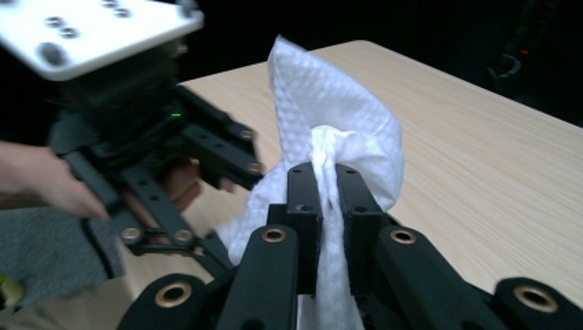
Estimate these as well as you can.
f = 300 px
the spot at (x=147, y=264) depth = 25 centimeters
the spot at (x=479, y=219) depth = 30 centimeters
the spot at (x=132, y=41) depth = 11 centimeters
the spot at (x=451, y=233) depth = 29 centimeters
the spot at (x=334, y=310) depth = 8 centimeters
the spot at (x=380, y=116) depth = 12 centimeters
